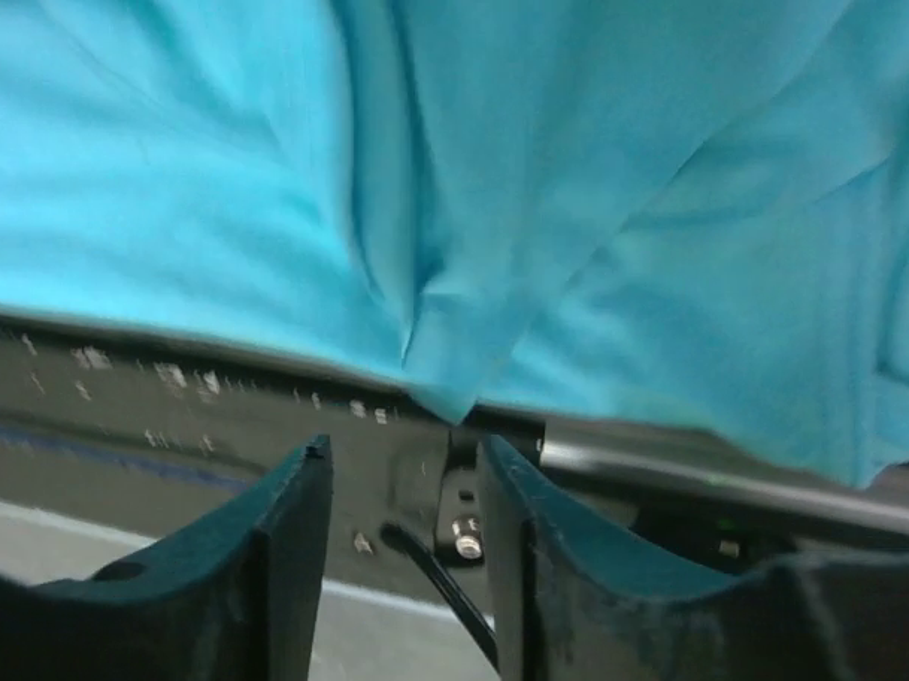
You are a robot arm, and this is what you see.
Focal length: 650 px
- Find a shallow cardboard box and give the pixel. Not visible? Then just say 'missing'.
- missing
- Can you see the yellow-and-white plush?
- no
